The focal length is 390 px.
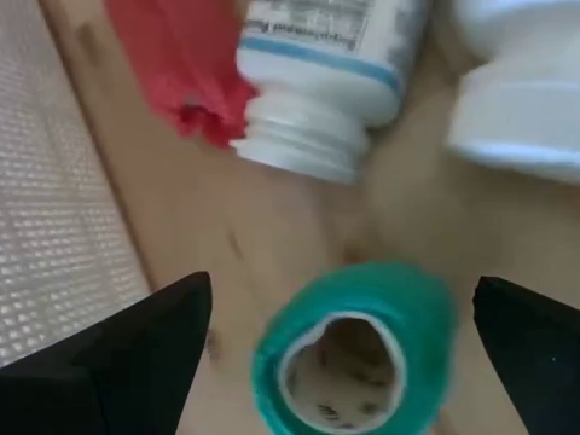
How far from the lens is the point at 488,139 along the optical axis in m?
0.094

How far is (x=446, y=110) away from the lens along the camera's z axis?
0.138 metres

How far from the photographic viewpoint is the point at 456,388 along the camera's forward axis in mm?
136

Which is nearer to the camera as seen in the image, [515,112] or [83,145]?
[515,112]

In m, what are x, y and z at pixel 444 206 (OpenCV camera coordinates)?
(0.055, -0.004, 0.138)

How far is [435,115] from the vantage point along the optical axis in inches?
5.48

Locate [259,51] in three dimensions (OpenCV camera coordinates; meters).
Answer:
(-0.009, -0.051, 0.120)

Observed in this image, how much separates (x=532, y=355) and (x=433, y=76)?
0.330 ft

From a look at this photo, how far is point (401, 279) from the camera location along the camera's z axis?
105 millimetres

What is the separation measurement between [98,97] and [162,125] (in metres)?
0.039

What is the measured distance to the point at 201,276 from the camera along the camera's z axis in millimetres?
105

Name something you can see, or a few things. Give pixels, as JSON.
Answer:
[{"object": "green tape roll", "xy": [354, 351]}]

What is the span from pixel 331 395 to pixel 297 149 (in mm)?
73

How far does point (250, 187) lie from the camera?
0.541 feet

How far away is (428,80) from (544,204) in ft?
0.194

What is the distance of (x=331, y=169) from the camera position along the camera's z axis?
0.406 feet

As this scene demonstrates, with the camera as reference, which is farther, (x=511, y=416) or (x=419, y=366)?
(x=511, y=416)

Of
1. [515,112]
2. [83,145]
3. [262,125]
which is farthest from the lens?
[83,145]
